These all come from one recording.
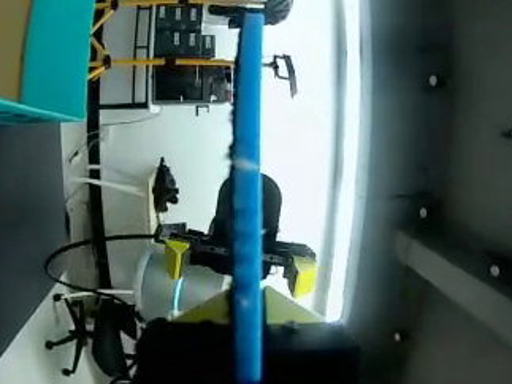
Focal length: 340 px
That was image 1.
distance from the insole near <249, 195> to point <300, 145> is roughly 314 centimeters
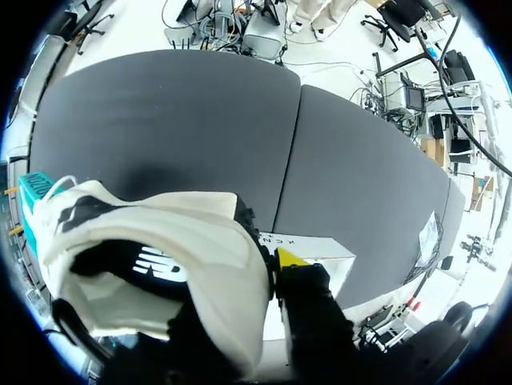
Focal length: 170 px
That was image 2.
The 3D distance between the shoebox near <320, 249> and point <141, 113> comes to 49 centimeters.
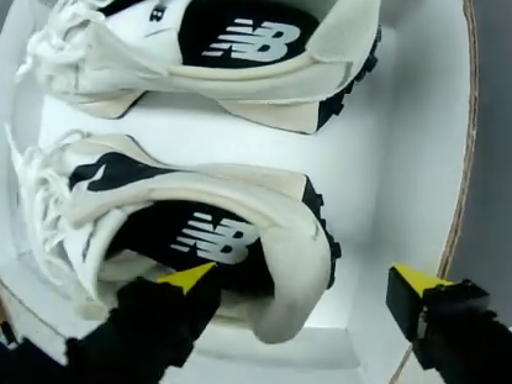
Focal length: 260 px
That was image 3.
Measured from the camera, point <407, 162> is 14 centimeters away.
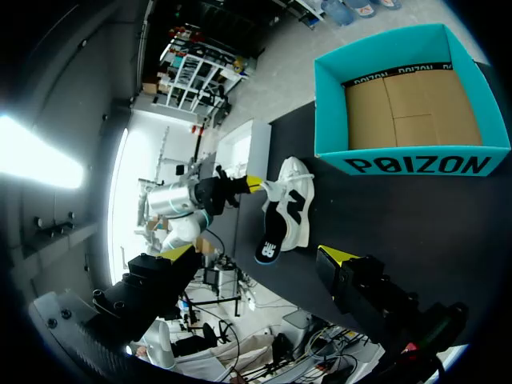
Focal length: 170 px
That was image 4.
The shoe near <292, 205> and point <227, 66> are 346 centimeters apart.
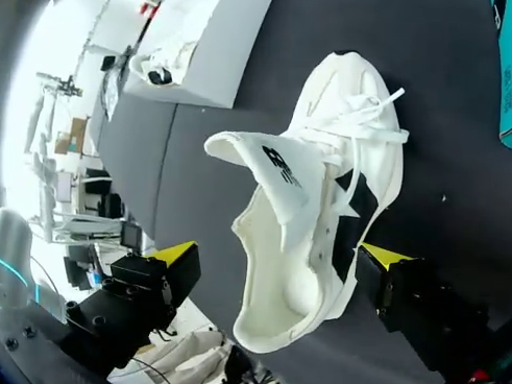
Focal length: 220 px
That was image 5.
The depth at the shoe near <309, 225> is 11 centimeters.
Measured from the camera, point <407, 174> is 18 centimeters away.
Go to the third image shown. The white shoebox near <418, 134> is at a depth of 13 centimeters.
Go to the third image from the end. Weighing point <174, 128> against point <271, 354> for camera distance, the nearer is point <271, 354>.
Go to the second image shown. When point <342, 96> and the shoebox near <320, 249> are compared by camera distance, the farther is point <342, 96>.
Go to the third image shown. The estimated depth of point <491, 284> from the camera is 19 centimeters.
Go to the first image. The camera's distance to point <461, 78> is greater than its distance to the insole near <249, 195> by 243 centimeters.
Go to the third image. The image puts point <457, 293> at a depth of 6 centimeters.
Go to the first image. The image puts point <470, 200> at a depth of 259 centimeters.
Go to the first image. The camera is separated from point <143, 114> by 291 centimeters.
